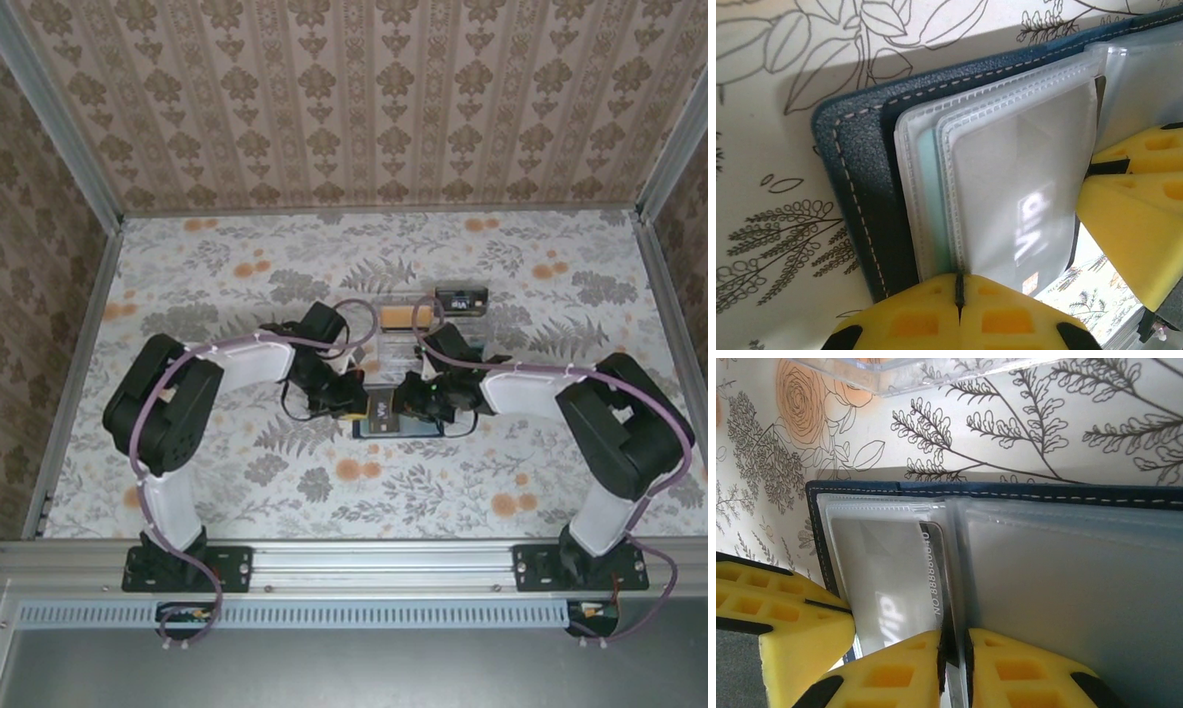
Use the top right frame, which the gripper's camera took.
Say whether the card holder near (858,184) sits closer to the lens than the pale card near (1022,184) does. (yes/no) yes
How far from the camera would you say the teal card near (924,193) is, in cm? 7.0 cm
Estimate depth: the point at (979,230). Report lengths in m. 0.084 m
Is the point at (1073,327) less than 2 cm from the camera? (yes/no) no
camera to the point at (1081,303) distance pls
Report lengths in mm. 193 mm
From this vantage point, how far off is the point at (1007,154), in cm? 7.7 cm
